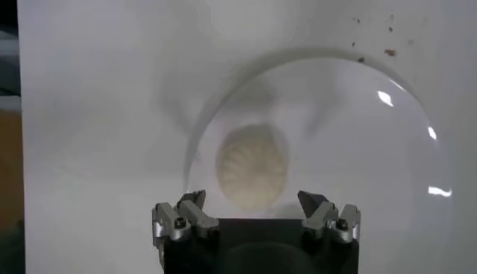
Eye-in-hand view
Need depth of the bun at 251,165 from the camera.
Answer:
Approx. 27.7 cm.
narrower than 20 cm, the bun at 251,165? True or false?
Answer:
True.
